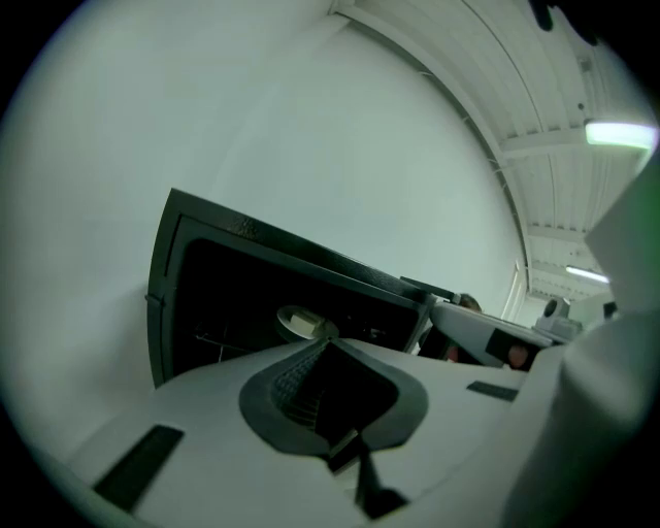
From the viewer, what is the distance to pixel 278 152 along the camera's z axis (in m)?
0.517

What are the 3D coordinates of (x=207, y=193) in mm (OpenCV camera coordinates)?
(-442, -256, 450)

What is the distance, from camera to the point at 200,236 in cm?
10.4

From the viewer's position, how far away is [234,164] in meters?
0.467

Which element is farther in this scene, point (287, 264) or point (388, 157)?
point (388, 157)

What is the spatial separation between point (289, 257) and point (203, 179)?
1.962ft

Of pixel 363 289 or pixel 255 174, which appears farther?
pixel 255 174

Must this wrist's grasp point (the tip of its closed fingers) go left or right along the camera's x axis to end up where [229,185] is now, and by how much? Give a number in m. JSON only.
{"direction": "left", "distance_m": 0.377}

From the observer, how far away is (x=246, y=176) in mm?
496

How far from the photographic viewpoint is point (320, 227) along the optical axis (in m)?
0.643

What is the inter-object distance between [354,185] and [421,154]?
0.560 m

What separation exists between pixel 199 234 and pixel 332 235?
586 mm

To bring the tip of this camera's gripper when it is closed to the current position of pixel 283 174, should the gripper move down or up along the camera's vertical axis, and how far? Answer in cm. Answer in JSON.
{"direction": "up", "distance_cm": 40.1}

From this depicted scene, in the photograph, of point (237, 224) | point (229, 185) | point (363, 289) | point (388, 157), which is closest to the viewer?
point (237, 224)

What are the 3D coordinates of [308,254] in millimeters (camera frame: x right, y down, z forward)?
(-19, -9, 138)

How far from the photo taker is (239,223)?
0.113 metres

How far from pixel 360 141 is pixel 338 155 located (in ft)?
0.490

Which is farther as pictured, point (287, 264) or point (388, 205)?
point (388, 205)

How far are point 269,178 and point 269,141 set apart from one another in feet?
0.515

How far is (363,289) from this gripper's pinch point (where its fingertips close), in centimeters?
6.7

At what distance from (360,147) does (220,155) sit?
600mm

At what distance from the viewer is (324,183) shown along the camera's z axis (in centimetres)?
60.8

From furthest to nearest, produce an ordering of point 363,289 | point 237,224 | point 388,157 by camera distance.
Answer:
point 388,157, point 363,289, point 237,224

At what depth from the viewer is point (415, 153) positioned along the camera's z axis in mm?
738

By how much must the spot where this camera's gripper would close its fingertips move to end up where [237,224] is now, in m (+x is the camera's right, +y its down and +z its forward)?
(-0.082, -0.085, 0.003)

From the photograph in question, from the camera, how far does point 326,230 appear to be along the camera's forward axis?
2.148 ft

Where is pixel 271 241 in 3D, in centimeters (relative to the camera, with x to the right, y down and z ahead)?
(-4.9, -1.9, 12.5)
